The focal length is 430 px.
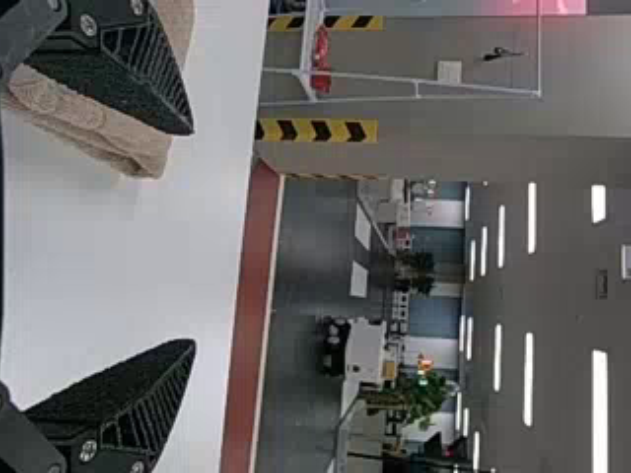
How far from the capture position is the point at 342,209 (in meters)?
5.799

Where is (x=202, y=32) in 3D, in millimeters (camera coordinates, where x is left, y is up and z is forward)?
(131, 239, 514)

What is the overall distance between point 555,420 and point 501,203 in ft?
16.970

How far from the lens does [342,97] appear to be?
231.6 cm

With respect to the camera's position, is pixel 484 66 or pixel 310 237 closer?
pixel 484 66

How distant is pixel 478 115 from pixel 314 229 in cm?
248.5

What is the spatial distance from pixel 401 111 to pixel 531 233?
16.420 ft

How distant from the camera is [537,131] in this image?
2045 millimetres

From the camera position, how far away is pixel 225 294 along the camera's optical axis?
61.5 cm

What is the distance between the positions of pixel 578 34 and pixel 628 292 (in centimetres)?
218.8

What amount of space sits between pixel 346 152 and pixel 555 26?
1312 millimetres

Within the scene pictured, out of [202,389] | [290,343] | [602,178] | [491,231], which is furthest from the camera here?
[491,231]

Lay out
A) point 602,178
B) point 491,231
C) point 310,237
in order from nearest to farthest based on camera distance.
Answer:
point 602,178, point 310,237, point 491,231

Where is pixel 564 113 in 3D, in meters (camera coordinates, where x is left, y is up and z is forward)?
(-1.256, 0.623, 2.023)

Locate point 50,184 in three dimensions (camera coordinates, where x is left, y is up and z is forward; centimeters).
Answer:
(19.1, 3.8, 33.0)

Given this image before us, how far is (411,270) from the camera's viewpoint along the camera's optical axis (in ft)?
44.046

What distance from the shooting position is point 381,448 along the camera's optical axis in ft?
29.299

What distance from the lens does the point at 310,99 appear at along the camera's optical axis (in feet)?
7.592

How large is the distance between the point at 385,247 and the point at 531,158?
851.5 centimetres

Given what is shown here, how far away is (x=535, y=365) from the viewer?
581.1 cm

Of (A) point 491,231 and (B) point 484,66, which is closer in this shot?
(B) point 484,66

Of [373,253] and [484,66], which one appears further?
[373,253]

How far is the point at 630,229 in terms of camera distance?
318.4cm
